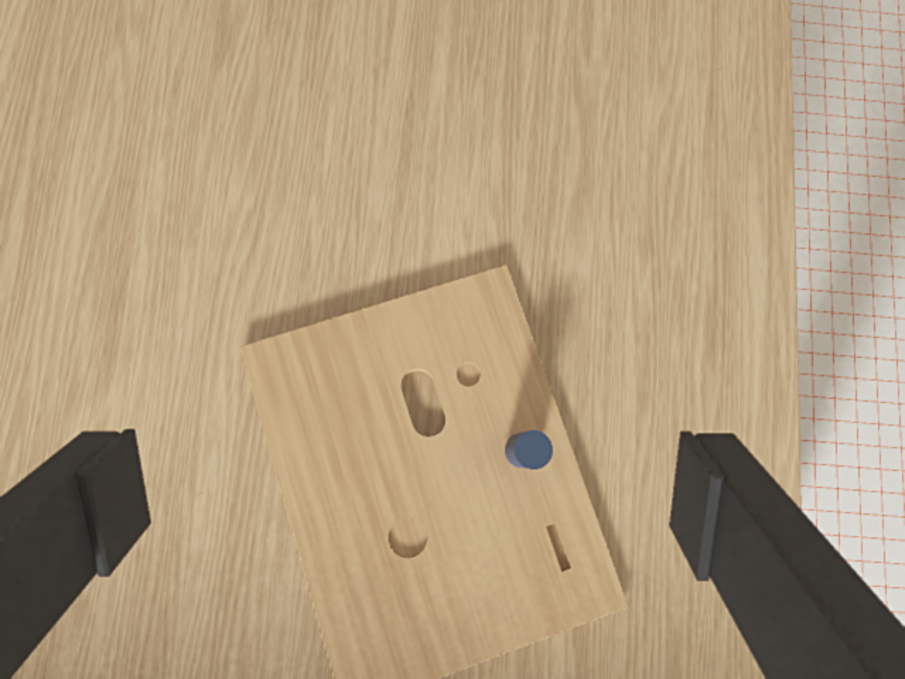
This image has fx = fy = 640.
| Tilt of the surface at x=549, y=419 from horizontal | 0 degrees |
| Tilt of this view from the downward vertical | 11 degrees |
